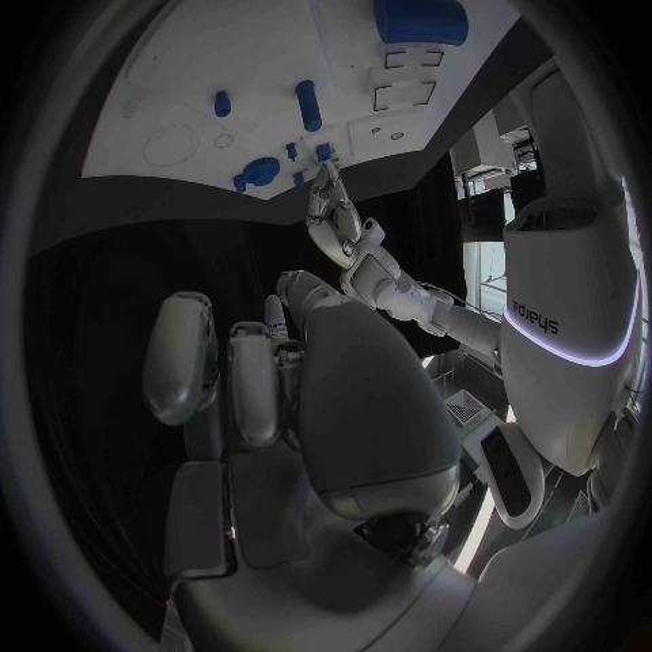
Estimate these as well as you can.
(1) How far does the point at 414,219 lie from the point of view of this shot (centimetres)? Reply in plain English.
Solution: It's roughly 125.6cm from the lens.
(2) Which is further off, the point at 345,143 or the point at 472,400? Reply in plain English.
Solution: The point at 472,400 is farther.
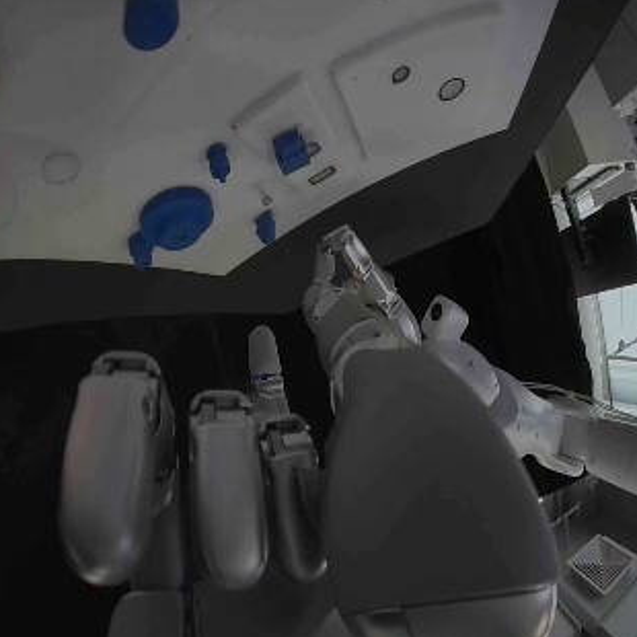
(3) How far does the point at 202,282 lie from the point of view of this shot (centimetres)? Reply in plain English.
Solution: It's roughly 37.9cm from the lens.
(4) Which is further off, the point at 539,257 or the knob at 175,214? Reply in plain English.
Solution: The point at 539,257 is farther.
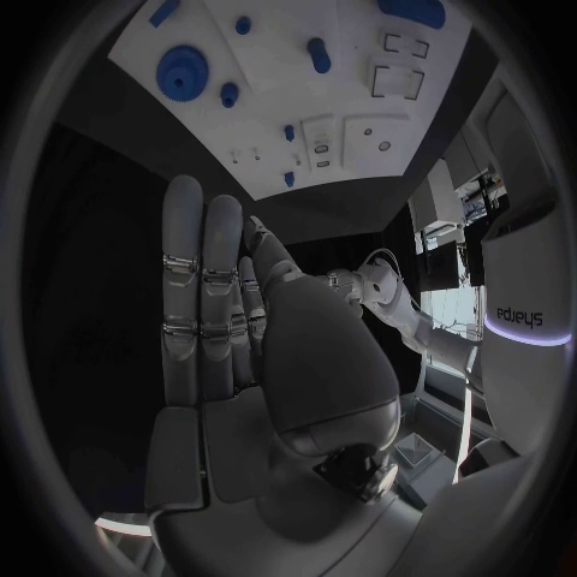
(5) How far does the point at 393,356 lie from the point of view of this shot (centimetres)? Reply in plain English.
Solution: It's roughly 120.9cm from the lens.
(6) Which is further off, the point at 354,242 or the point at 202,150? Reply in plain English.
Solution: The point at 354,242 is farther.
